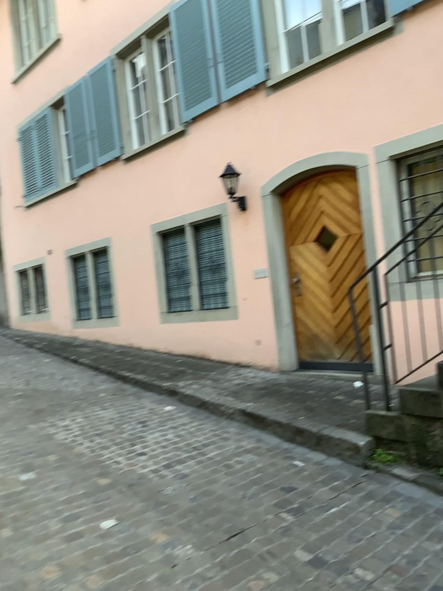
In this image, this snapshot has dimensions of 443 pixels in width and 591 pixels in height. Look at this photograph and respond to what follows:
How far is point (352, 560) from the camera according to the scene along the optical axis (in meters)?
2.51

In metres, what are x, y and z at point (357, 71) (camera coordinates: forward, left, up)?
(4.86, -1.26, 2.07)

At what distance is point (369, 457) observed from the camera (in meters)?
3.59

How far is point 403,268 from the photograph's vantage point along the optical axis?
4.47 m

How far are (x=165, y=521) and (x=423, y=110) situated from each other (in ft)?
12.3

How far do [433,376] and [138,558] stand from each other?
2167 mm

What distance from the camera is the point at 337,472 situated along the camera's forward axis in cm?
349

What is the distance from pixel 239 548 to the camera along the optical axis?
2623 mm

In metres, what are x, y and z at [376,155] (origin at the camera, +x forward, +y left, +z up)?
(4.71, -1.39, 1.26)

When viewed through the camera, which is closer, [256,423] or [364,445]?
[364,445]

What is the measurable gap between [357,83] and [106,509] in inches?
163

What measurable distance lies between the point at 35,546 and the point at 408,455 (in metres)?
2.34

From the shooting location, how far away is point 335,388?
15.7ft

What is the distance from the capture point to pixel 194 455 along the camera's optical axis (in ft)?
12.5

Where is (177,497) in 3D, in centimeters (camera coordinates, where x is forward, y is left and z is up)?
(318, 26, -122)

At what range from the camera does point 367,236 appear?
490cm

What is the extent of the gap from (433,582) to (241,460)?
1.61 metres

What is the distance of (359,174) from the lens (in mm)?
4932

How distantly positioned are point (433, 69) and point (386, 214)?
123 cm

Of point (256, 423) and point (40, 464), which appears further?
point (256, 423)
